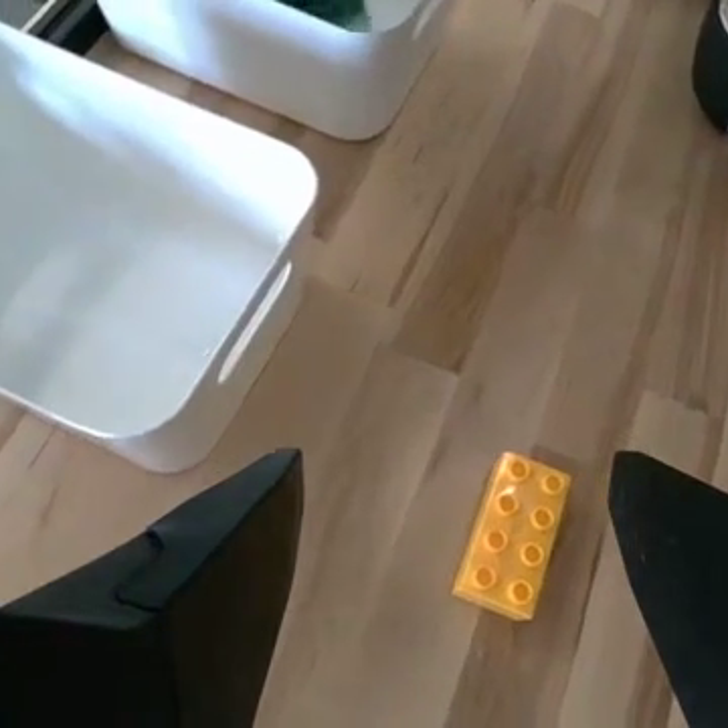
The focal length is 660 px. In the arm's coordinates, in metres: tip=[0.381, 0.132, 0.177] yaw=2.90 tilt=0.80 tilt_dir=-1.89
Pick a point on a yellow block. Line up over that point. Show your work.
Yellow block: pixel (516, 530)
Where the gripper would land: (401, 606)
Offset right in the picture ≈ 0.046 m
Offset up in the picture ≈ 0.029 m
Picture right, in the arm's axes = (cos(yaw), sin(yaw)) = (cos(2.90), sin(2.90)) = (-0.971, 0.239)
Picture up, in the arm's axes = (-sin(yaw), cos(yaw)) = (-0.239, -0.971)
Move = offset right * picture right + offset up * picture up = 0.046 * (-0.971, 0.239) + 0.029 * (-0.239, -0.971) = (-0.052, -0.017) m
Goal = tip + move = (0.381, 0.132) + (-0.052, -0.017) = (0.329, 0.115) m
Length of the move = sqrt((-0.052)^2 + (-0.017)^2) = 0.055 m
Lined up before the move (within 0.02 m)? 0.055 >= 0.02, so no
